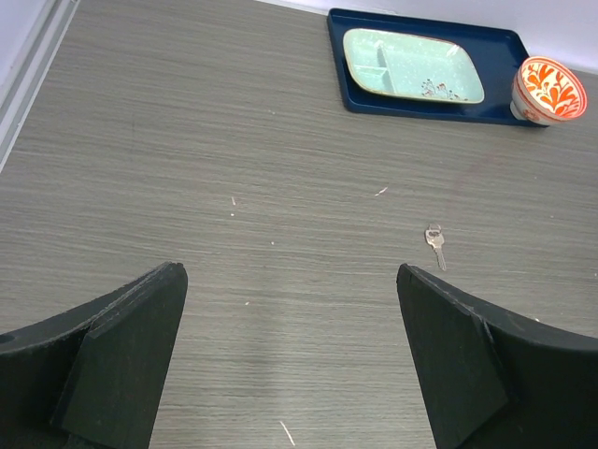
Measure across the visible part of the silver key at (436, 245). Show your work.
Physical span ≈ 5.8 cm
Edges: (431, 224), (442, 270)
Span in pixels = √((442 − 431)² + (270 − 224)²) = 47 px
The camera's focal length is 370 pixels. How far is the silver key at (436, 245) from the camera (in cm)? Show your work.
Distance from the camera = focal length × physical span ÷ span in pixels = 370 × 5.8 ÷ 47 = 45.7 cm
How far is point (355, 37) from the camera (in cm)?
54.9
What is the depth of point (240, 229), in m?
0.406
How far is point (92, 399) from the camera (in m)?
0.081
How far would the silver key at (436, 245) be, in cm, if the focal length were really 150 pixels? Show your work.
Distance from the camera = focal length × physical span ÷ span in pixels = 150 × 5.8 ÷ 47 = 18.5 cm
